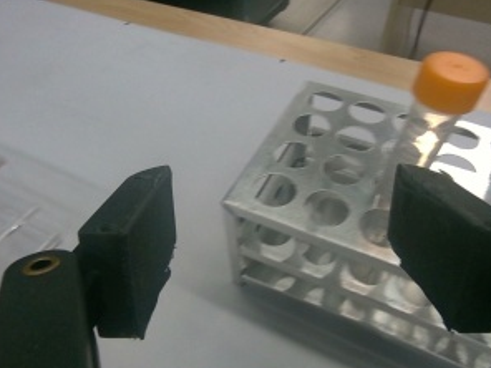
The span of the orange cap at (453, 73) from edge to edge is 0.8 inches.
